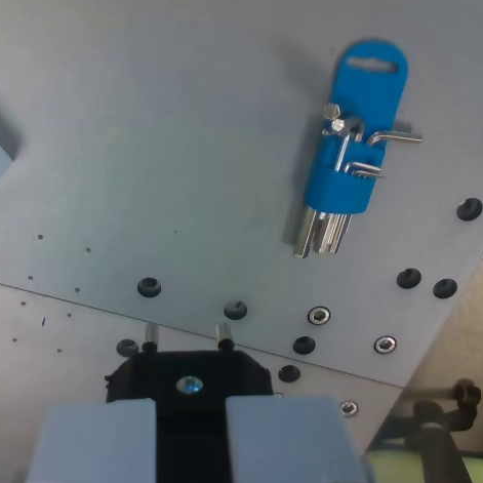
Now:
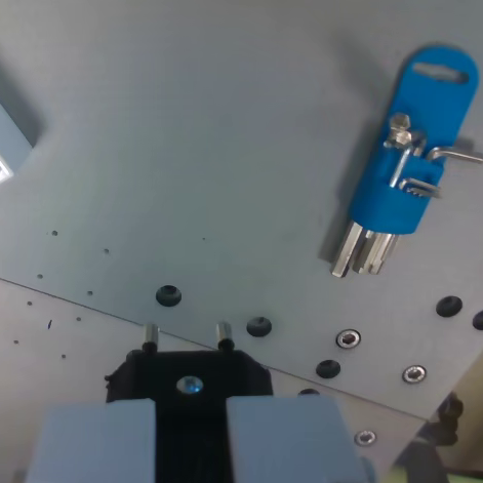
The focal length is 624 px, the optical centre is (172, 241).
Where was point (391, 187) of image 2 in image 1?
[336, 171]
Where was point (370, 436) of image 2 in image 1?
[352, 407]
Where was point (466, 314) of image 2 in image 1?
[426, 284]
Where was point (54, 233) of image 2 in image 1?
[40, 237]
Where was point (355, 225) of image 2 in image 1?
[309, 209]
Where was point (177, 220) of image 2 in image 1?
[150, 217]
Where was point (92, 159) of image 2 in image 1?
[67, 167]
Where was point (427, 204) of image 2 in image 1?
[373, 185]
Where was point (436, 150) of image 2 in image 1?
[376, 134]
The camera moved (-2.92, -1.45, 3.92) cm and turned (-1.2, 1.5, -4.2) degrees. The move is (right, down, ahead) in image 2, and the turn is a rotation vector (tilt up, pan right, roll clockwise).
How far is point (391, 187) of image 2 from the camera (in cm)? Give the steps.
Match in image 1: (336, 171)
Lens distortion: small
With the camera's turn undone = (336, 171) rotated by (1.2, -1.5, 4.2) degrees = (324, 170)
Shift in x = 324 − 391 = -67 px
Pixels from centre = 324 − 172 = 152 px
Depth = (focal length × move right − pixels from centre × move ahead) / shift = (624 × (-2.92) − 152 × 3.92) / (-67) = (-1822.08 − 595.84) / (-67) = -2417.92 / (-67) = 36.1 cm
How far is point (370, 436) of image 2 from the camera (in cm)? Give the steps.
Match in image 1: (352, 407)
Lens distortion: small
With the camera's turn undone = (352, 407) rotated by (1.2, -1.5, 4.2) degrees = (322, 404)
Shift in x = 322 − 370 = -48 px
Pixels from centre = 322 − 172 = 150 px
Depth = (focal length × move right − pixels from centre × move ahead) / shift = (624 × (-2.92) − 150 × 3.92) / (-48) = (-1822.08 − 588) / (-48) = -2410.08 / (-48) = 50.2 cm
